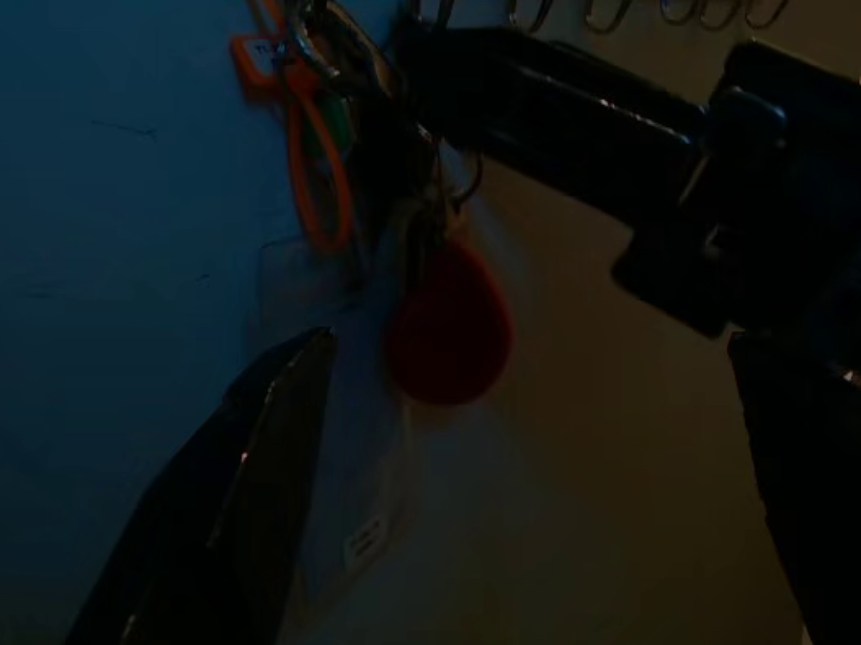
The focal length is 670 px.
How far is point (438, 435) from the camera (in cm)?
20.6
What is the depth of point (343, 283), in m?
0.17
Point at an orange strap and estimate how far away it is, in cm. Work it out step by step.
Position in the image: (299, 110)
Edges: (294, 66), (335, 251)
Span in pixels = sqrt((335 - 294)^2 + (251 - 66)^2) = 189 px
Actual span: about 4.6 cm
Depth = focal length * actual span / span in pixels = 670 * 4.6 / 189 = 16.3 cm
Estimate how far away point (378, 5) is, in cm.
16.5
